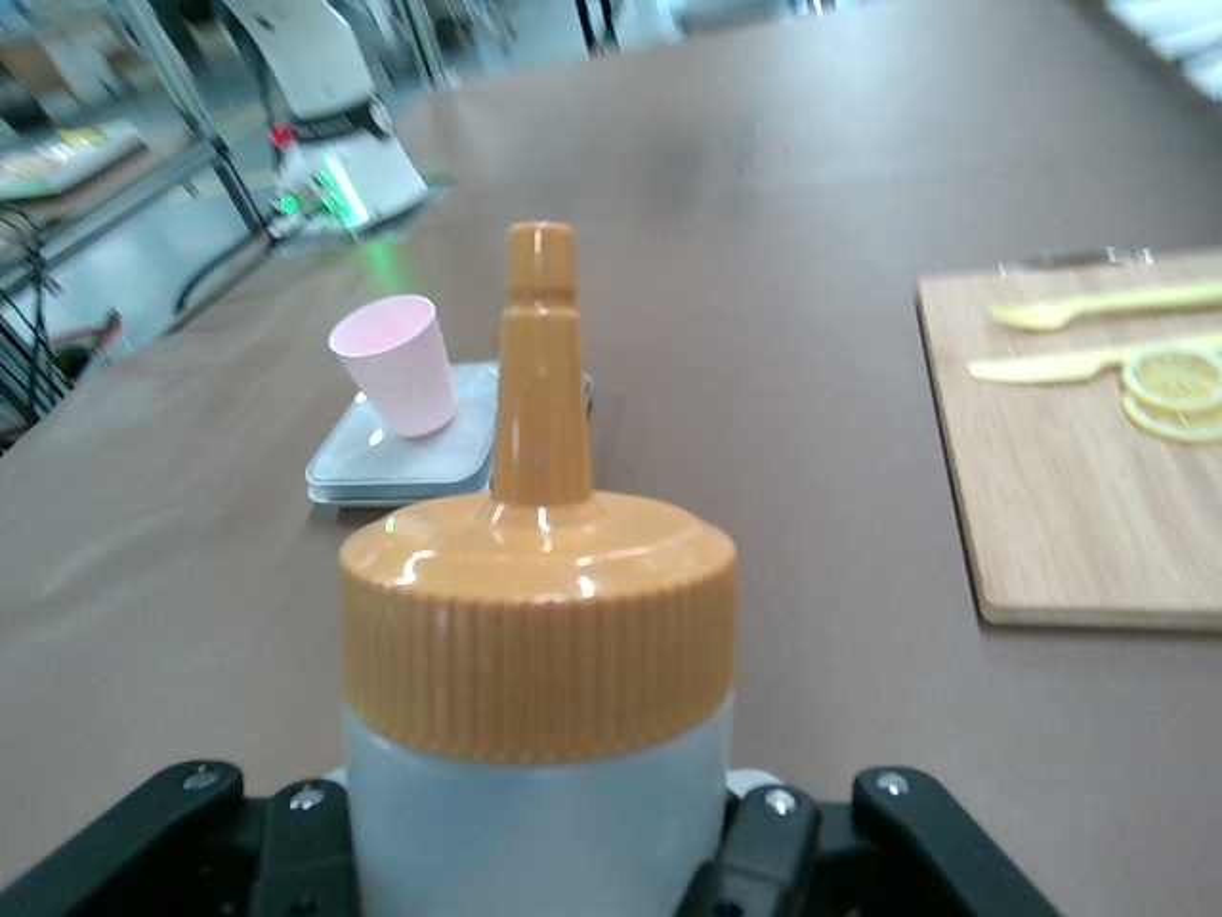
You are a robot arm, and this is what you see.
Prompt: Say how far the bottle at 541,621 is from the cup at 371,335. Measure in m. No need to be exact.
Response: 0.50

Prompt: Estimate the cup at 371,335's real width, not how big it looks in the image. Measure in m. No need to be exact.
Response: 0.07

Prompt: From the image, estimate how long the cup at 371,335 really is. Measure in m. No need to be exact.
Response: 0.10

